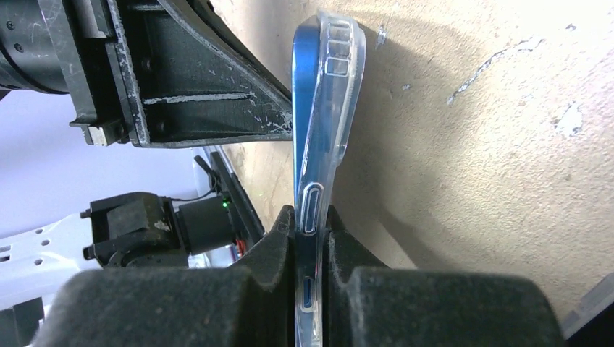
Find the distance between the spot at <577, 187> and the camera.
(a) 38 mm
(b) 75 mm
b
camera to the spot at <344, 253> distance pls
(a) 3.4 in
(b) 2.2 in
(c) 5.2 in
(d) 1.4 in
a
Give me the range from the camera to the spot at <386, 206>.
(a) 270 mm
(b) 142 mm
b
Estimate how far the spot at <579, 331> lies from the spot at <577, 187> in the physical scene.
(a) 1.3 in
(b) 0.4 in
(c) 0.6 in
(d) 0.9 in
a
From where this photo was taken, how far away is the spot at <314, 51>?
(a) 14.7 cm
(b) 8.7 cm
b
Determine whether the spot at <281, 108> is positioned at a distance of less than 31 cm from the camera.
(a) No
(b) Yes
b
